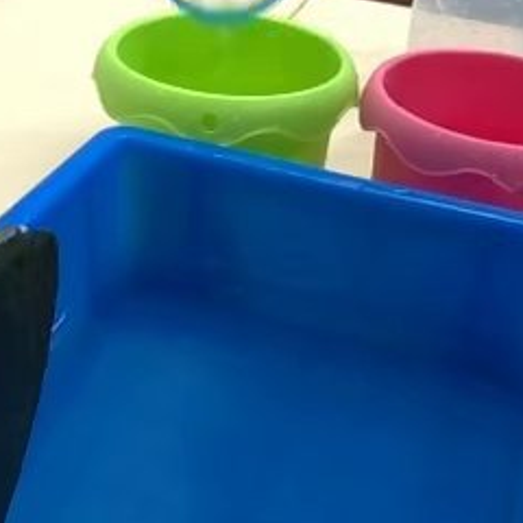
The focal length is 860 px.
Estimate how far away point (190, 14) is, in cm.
42.5
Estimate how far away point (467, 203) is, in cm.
33.2
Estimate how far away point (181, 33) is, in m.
0.454
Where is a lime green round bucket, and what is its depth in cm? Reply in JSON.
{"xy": [290, 101], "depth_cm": 37.8}
